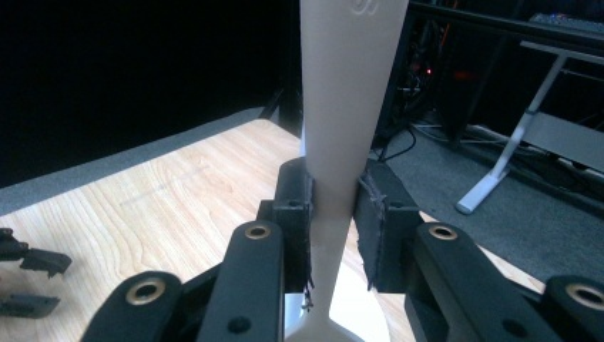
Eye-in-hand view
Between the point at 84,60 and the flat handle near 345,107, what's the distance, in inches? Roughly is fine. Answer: 56
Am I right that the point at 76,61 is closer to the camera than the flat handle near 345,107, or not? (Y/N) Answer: N
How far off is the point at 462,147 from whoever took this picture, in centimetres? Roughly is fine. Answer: 170
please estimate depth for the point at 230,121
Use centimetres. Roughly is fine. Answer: 179
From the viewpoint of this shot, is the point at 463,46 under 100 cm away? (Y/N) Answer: N
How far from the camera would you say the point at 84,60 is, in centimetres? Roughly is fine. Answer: 115
